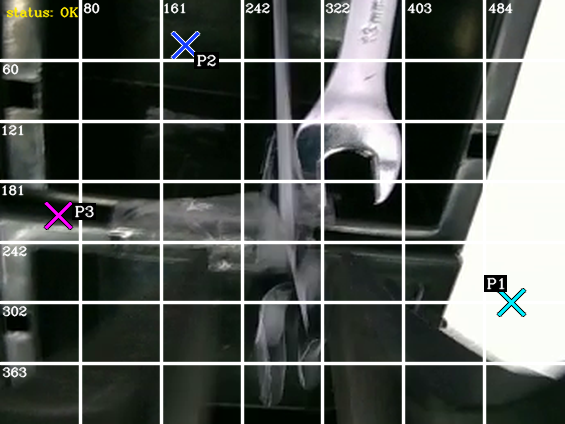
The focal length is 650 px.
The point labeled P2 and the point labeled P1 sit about 18cm from each other.
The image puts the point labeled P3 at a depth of 16cm.
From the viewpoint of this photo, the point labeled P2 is 22cm away.
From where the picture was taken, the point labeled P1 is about 29cm away.
